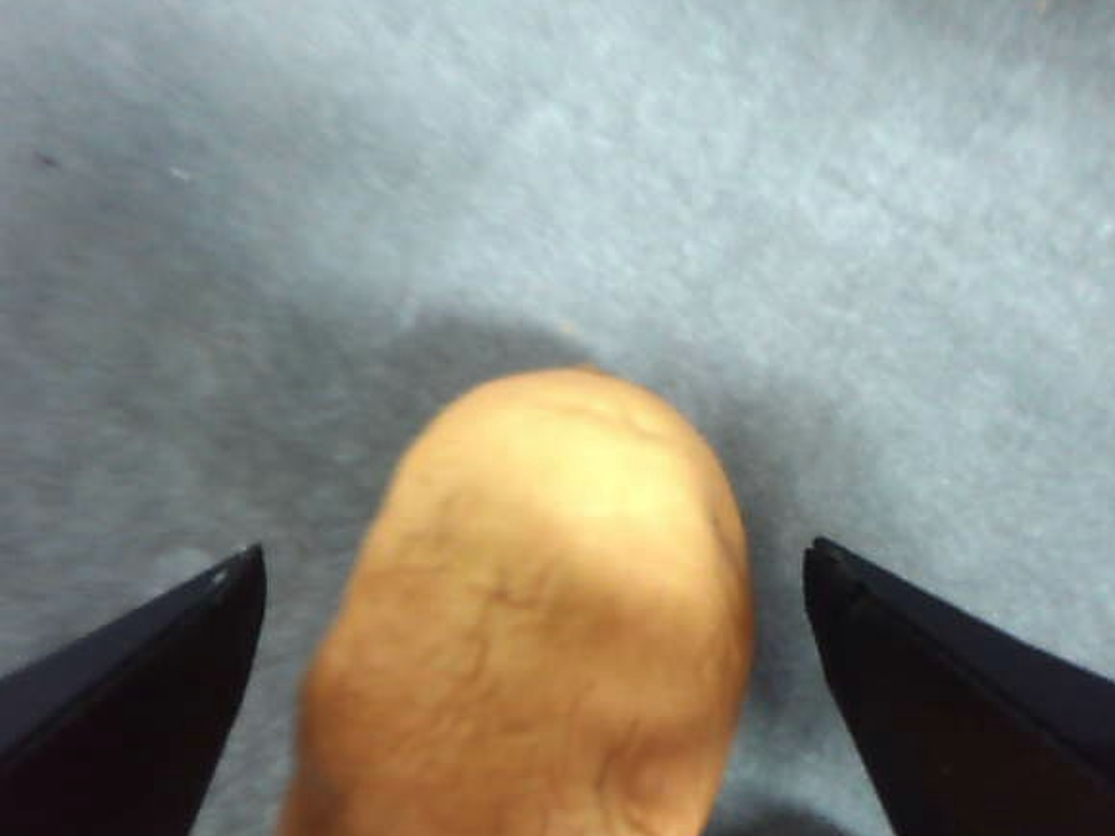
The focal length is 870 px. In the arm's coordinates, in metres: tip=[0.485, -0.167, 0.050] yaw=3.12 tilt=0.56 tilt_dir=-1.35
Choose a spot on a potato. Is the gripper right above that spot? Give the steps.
Potato: at (543, 627)
Where the gripper would land: (537, 571)
Gap right in the image ≈ 0.004 m
Gap up in the image ≈ -0.007 m
Image right, in the arm's axes = (cos(yaw), sin(yaw)) = (cos(3.12), sin(3.12)) = (-1.000, 0.022)
Image up, in the arm's axes = (-sin(yaw), cos(yaw)) = (-0.022, -1.000)
Move = gap right · image right + gap up · image up = 0.004 · (-1.000, 0.022) + (-0.007) · (-0.022, -1.000) = (-0.004, 0.007) m
New position = tip + move = (0.485, -0.167) + (-0.004, 0.007) = (0.481, -0.160) m
Length of the move = √((-0.004)² + 0.007²) = 0.008 m
Lined up (within 0.02 m)? 0.008 < 0.02, so yes
